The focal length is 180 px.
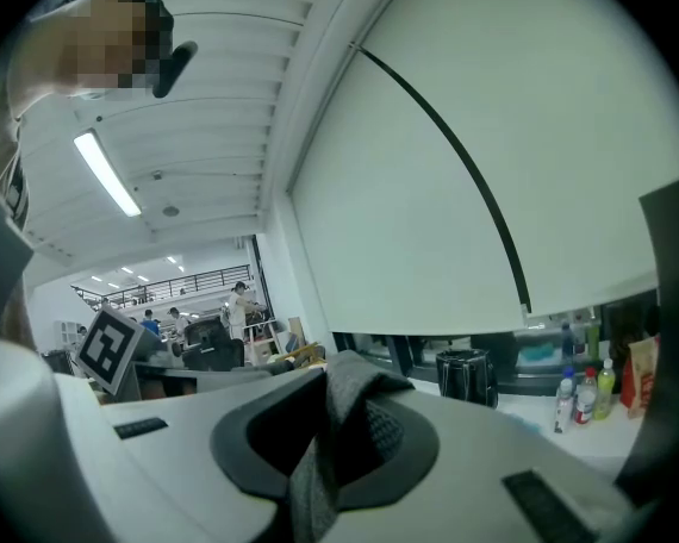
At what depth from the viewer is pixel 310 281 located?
6.527ft

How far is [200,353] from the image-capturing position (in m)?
0.95

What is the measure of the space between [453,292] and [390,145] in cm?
77.9

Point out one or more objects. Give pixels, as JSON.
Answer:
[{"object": "grey strap", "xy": [346, 397]}]

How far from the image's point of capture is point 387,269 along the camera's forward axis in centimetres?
102.9

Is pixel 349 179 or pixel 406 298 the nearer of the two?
pixel 406 298

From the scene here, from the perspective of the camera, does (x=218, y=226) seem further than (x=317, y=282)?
Yes

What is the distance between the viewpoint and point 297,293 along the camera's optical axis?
196.4cm

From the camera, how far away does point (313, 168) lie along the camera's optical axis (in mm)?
1546

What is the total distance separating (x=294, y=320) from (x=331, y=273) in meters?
1.07

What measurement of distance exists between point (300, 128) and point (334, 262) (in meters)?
1.26

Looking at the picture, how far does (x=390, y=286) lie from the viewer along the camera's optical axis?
1036mm

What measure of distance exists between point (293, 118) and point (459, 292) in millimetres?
1738

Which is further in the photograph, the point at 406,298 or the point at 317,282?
the point at 317,282

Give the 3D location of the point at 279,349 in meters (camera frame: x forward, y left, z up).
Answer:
(2.656, 0.968, -1.260)

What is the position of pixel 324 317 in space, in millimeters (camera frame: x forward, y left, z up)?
(1946, 163, -509)

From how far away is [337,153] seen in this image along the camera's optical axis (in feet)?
3.94

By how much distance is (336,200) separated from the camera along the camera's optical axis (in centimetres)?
134.4
